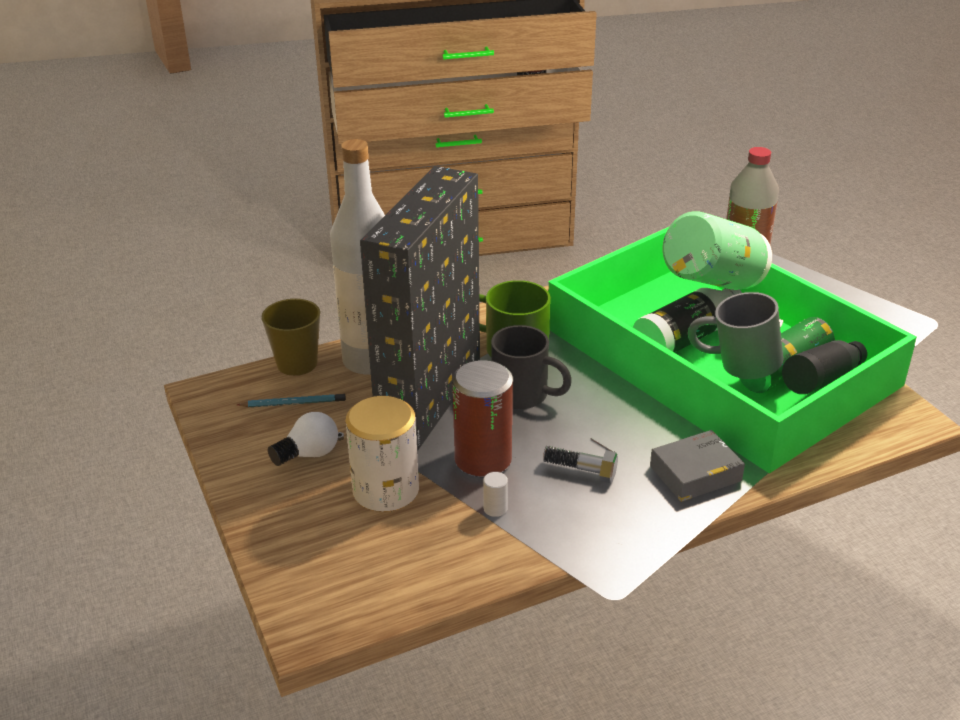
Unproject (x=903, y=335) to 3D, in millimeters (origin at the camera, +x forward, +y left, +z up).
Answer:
(1381, -516, 30)

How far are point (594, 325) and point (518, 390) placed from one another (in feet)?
0.481

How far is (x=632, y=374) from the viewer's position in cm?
141.9

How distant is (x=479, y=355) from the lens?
1.457m

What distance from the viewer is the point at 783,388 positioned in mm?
1412

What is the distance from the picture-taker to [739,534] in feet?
6.916

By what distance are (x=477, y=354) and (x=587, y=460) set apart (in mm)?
246

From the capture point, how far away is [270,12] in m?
4.148

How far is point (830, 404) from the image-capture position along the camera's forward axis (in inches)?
51.46

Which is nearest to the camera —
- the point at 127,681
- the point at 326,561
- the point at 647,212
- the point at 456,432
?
the point at 326,561

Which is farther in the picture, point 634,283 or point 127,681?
point 127,681

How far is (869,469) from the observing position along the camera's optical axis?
1.297 m

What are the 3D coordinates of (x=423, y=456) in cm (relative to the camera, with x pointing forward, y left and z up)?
(131.7, 6.6, -11.2)

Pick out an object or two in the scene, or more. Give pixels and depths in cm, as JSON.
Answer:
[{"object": "cup", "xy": [293, 343], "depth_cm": 141.0}, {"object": "can", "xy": [383, 453], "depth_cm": 118.9}]

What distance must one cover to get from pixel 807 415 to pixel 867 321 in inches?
8.22

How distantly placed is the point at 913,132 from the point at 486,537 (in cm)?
282.0

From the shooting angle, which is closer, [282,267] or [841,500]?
[841,500]

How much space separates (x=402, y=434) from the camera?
1.187 meters
